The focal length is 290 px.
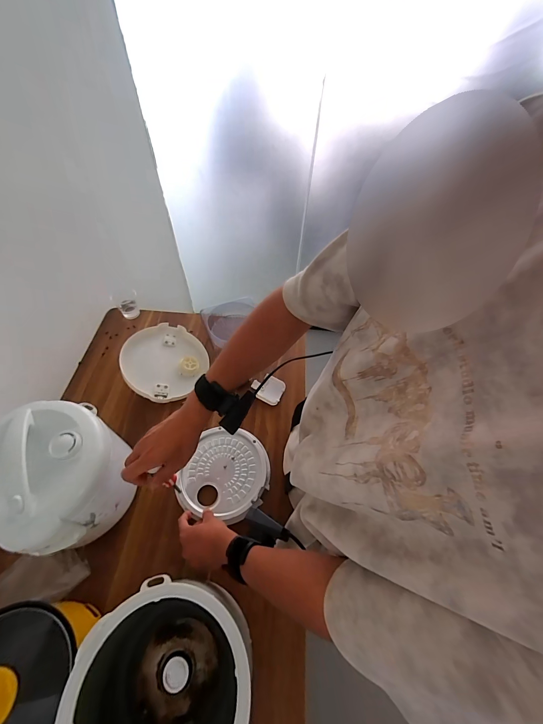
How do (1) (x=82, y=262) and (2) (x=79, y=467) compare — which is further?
(1) (x=82, y=262)

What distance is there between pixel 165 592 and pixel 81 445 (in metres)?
0.239

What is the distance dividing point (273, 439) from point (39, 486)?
43.3 centimetres

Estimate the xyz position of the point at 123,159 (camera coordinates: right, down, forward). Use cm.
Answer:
(-59.9, -82.1, 116.9)

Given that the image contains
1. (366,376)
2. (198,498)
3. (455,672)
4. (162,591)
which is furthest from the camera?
(198,498)

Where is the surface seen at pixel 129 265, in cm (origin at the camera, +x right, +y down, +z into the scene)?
(-73.6, -50.1, 150.2)

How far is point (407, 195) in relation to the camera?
127.4cm

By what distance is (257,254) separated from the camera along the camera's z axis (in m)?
1.734

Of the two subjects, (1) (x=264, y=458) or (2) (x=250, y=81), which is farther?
(2) (x=250, y=81)

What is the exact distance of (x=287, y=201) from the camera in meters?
1.655

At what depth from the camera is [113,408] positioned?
2.295ft

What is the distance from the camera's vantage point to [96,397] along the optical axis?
748 mm

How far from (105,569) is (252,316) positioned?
536 millimetres

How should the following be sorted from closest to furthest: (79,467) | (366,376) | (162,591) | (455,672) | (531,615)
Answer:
(531,615) → (455,672) → (366,376) → (162,591) → (79,467)

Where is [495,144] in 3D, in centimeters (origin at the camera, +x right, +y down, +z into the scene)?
(87.7, -85.0, 113.0)

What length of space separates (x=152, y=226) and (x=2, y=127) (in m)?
0.591

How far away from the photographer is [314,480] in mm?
311

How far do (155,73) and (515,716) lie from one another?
1345 mm

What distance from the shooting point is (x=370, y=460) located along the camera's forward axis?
0.252 m

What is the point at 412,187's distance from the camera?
4.105 feet

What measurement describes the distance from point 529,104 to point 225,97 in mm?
1080

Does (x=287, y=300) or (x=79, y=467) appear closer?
(x=287, y=300)

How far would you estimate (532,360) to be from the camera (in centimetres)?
17.3
